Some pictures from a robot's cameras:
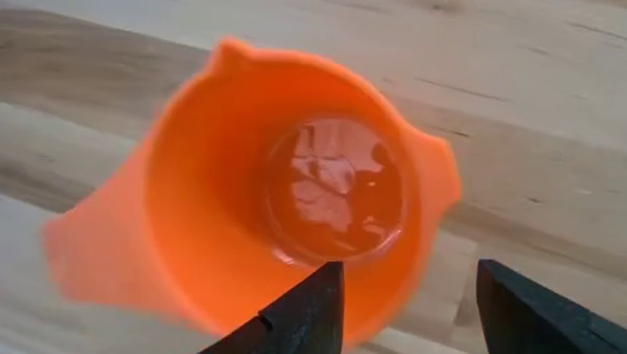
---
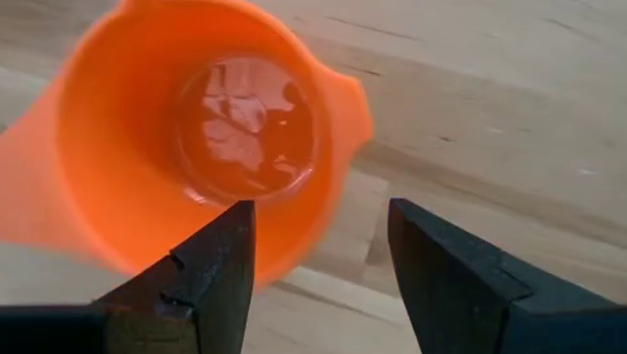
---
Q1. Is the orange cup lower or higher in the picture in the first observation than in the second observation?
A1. Lower

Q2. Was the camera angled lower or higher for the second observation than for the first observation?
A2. Lower

